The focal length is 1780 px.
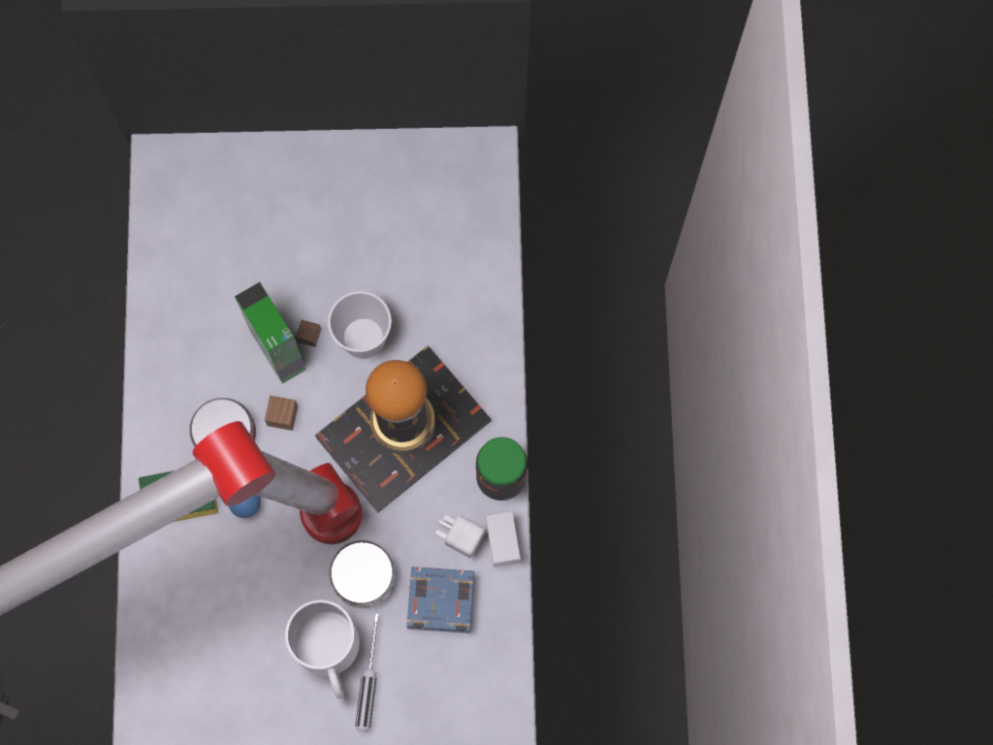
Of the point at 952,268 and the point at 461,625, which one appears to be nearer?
the point at 461,625

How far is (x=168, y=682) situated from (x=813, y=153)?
1.682m

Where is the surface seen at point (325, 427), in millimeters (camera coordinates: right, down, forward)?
(-228, 73, 2378)

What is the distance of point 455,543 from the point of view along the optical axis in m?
2.313

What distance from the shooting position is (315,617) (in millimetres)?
2322

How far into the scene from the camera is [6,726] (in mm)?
3081

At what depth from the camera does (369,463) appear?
236.6 centimetres

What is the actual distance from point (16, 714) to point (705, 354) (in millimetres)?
1181

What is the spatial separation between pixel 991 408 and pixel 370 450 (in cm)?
137.3

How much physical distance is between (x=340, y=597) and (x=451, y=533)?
16.4cm

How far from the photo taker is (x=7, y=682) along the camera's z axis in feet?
10.172

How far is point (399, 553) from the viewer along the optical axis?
7.704ft

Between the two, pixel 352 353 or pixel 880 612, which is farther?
pixel 880 612

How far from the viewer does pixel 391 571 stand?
7.567ft

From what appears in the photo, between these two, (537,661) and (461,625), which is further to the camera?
(537,661)

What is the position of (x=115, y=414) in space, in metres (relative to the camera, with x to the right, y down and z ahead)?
(-0.689, 0.076, 3.226)

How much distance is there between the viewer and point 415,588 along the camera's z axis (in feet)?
7.573
